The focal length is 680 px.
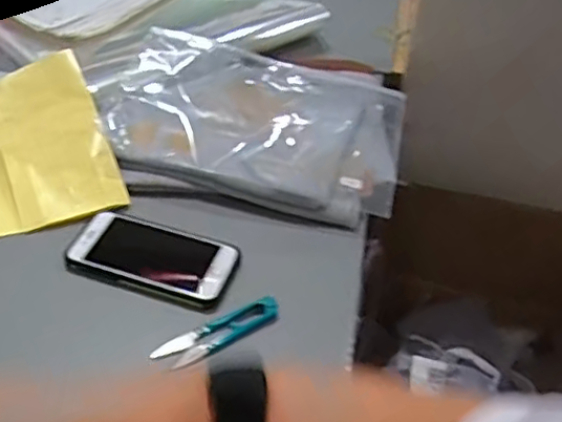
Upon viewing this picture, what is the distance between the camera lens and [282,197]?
626 millimetres

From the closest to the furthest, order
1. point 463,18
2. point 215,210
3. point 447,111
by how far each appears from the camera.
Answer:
point 215,210, point 463,18, point 447,111

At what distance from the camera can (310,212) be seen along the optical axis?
622 millimetres

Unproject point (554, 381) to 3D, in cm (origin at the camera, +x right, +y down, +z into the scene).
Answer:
(37.9, 23.7, 96.8)

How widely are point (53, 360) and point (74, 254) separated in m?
0.10

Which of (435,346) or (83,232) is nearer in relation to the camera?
(83,232)

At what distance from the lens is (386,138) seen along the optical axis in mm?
695

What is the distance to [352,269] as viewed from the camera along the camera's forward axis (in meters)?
0.59

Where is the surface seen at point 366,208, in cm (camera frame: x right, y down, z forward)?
(7.9, -0.2, 63.4)

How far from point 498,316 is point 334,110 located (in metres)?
0.44

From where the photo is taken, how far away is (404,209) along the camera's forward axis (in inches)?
37.02

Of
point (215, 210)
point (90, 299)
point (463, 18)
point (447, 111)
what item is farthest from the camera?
point (447, 111)

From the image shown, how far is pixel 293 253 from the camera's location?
1.950 ft

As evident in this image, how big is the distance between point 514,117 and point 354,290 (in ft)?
1.42

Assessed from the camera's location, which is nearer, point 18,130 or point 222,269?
point 222,269

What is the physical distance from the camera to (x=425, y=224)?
945 millimetres

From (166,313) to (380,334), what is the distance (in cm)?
55.8

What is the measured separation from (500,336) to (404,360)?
150 millimetres

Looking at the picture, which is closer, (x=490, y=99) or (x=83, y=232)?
(x=83, y=232)

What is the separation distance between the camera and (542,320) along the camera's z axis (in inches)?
36.24

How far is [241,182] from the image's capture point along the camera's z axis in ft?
2.06

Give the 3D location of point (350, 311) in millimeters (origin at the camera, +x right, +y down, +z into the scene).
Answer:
(57, 81, 558)

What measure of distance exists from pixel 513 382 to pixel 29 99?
27.96 inches
